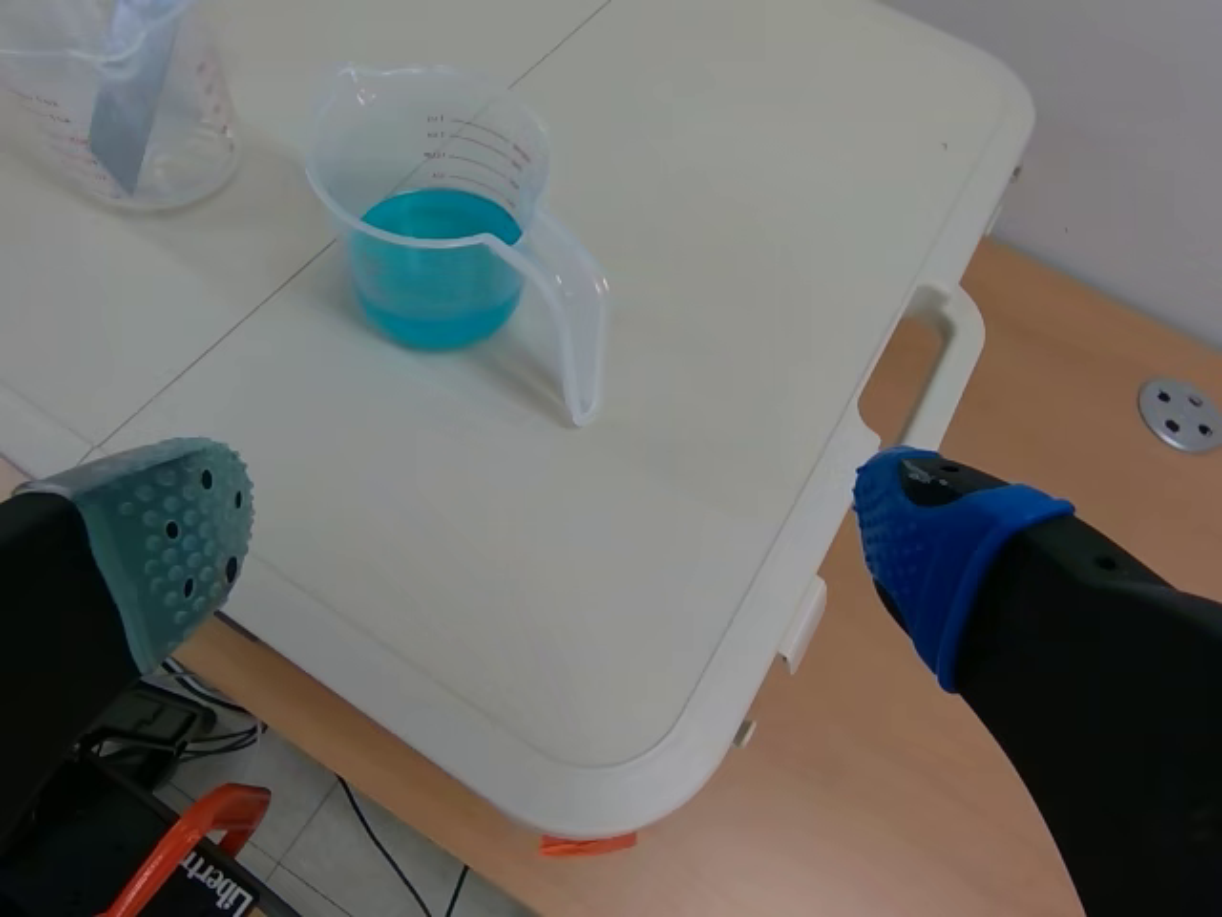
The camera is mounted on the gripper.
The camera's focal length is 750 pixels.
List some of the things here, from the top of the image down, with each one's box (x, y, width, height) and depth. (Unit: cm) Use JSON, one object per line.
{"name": "clear plastic measuring cup", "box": [0, 0, 239, 210], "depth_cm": 30.6}
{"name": "clear plastic measuring cup", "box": [307, 65, 300, 361], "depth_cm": 34.1}
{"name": "orange clamp", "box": [101, 783, 170, 134], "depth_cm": 44.1}

